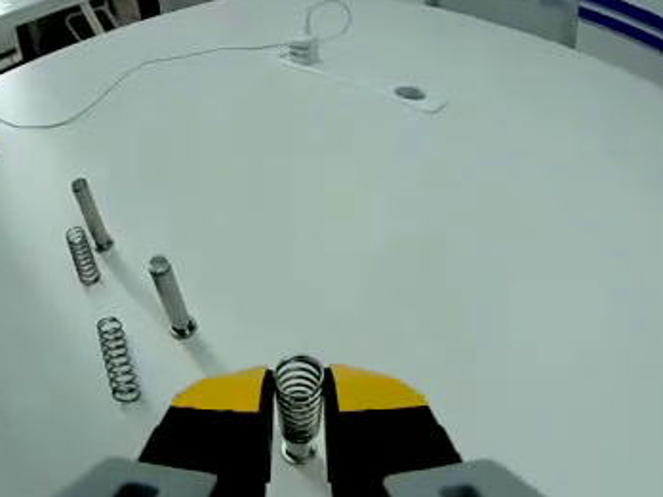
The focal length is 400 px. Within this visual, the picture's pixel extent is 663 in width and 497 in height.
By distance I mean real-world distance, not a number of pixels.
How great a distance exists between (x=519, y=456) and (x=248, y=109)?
0.411 meters

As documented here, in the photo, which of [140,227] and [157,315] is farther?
[140,227]

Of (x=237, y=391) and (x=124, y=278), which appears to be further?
(x=124, y=278)

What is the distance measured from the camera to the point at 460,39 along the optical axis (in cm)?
67.4

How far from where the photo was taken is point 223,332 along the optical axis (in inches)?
8.92

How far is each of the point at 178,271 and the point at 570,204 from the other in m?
0.335

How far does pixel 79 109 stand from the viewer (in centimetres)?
42.3

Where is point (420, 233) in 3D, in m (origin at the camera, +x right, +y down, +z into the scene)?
(0.066, -0.010, 0.294)

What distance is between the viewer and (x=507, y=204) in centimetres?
32.1

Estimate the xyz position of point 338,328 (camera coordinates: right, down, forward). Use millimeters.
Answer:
(4, 47, 234)

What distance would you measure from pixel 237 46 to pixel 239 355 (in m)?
0.547

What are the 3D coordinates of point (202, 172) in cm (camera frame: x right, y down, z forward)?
(-11.3, -6.5, 33.6)

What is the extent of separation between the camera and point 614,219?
1.020 ft

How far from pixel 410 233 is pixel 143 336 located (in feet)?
0.642

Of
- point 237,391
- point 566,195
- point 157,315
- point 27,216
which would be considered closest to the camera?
point 237,391

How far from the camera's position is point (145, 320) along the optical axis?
22.6 centimetres

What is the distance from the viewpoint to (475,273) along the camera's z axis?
0.874 ft

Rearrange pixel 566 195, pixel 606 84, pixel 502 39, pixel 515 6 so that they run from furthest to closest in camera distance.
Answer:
1. pixel 515 6
2. pixel 502 39
3. pixel 606 84
4. pixel 566 195

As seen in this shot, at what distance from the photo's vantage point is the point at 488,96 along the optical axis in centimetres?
48.2

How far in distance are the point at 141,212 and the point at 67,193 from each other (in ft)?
0.292

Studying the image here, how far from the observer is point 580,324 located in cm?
23.4

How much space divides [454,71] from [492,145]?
21.8 centimetres

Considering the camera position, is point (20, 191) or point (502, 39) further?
point (502, 39)
